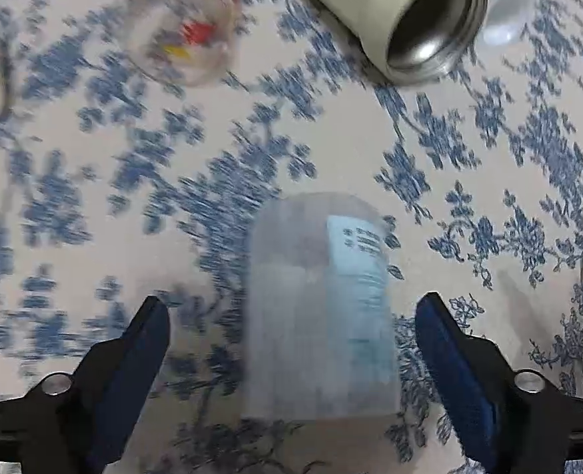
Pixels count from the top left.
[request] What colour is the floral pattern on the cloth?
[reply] The floral pattern is blue.
[request] please estimate depth for the cream steel-lined tumbler located at x=395, y=2
Use cm. Use a full sentence.
[reply] The distance between the camera and the cream steel-lined tumbler located at x=395, y=2 comes out to 19.1 centimeters.
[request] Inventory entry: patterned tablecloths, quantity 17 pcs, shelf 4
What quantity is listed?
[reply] The listed quantity is 17 pcs.
[request] How far is the light blue label located at x=359, y=265 from me, looking through this camera, in cm? Use a full sentence.
[reply] The camera sees the light blue label located at x=359, y=265 at a depth of 14.3 centimeters.
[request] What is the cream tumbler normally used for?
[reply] Holding drinks
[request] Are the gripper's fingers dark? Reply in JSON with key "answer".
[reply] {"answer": "yes"}
